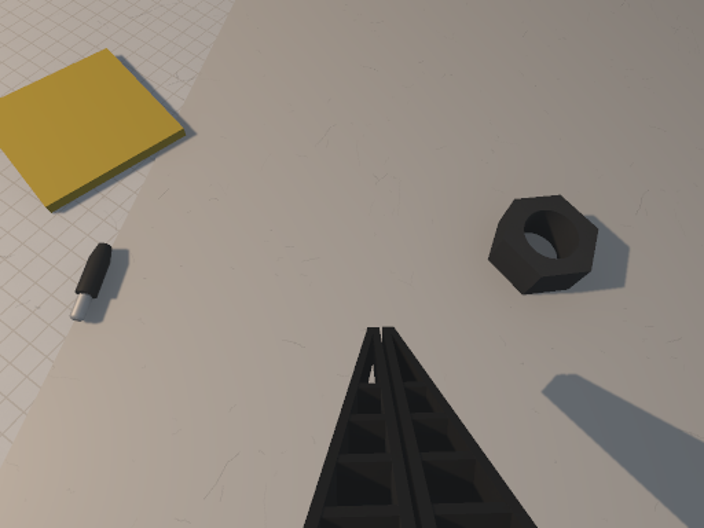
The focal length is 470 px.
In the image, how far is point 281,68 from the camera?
263 mm

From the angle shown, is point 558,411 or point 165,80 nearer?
point 558,411

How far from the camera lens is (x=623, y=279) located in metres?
0.22

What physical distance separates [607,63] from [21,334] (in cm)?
33.7

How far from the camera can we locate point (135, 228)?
0.21 metres

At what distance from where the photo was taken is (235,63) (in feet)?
0.86

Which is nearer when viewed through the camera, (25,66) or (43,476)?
(43,476)

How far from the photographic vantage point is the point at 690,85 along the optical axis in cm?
28.0

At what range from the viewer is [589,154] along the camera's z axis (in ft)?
0.82

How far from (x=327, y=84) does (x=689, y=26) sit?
243 mm

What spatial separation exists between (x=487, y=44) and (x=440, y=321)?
0.595 feet

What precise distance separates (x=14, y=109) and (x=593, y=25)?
1.099 ft

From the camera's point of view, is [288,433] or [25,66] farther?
[25,66]

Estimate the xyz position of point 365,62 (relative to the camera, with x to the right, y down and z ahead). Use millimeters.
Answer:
(7, -116, 269)

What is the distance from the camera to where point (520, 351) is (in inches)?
7.89

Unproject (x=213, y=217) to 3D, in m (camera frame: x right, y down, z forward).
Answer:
(-0.064, -0.021, 0.218)

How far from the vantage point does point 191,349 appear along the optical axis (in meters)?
0.19
